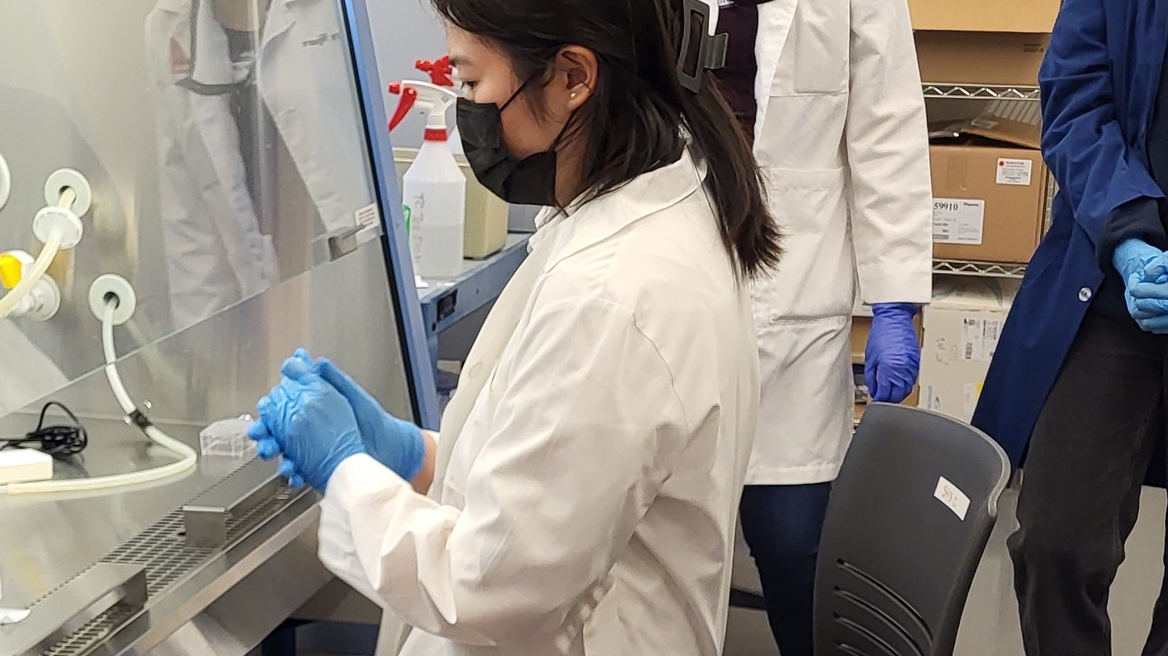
Input: I'm curious how long the spray bottle with red trigger seen at 433,174 is. (Unit: metres)
Output: End to end, the spray bottle with red trigger seen at 433,174 spans about 0.28 metres.
Input: Looking at the spray bottle with red trigger seen at 433,174, how wide is it (metres)?
Output: Measured across, the spray bottle with red trigger seen at 433,174 comes to 0.07 metres.
Input: What distance separates the spray bottle with red trigger seen at 433,174 from the camera (metres)?
Output: From the lens, the spray bottle with red trigger seen at 433,174 is about 3.68 metres away.
